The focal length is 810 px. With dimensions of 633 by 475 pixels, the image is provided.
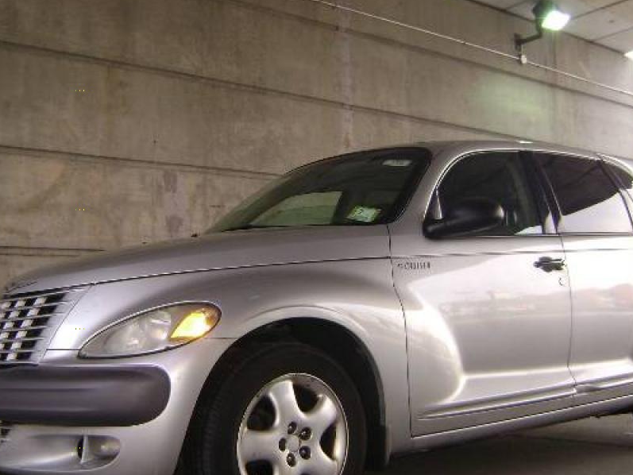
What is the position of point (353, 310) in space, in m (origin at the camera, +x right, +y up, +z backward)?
(0.15, -0.30, -3.33)

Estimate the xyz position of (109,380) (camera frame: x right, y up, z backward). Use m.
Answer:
(-0.73, -0.51, -2.85)

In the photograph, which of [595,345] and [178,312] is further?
[595,345]

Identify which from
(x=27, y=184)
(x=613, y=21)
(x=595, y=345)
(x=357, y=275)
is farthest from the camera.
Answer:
(x=613, y=21)

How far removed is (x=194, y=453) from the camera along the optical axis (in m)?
2.97

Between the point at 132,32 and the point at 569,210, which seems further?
the point at 132,32

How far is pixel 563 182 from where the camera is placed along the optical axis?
459 cm

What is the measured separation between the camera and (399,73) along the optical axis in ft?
32.9

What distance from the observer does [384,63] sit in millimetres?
9880

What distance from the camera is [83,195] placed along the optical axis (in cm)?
751

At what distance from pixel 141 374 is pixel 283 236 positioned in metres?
0.88

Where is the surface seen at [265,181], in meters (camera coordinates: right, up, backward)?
(-0.55, 0.61, -8.72)

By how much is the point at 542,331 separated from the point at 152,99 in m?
5.15

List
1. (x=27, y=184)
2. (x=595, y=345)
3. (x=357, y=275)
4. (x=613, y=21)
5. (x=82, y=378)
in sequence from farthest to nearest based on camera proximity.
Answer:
(x=613, y=21) > (x=27, y=184) > (x=595, y=345) > (x=357, y=275) > (x=82, y=378)

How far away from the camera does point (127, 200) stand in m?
7.75

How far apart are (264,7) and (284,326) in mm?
6199

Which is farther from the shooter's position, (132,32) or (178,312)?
(132,32)

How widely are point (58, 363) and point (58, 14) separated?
529 cm

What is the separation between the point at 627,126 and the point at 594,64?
134cm

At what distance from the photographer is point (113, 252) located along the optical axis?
3480 mm

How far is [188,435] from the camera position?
301 cm

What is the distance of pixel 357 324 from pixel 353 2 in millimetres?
7061

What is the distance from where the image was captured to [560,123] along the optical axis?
12200 millimetres
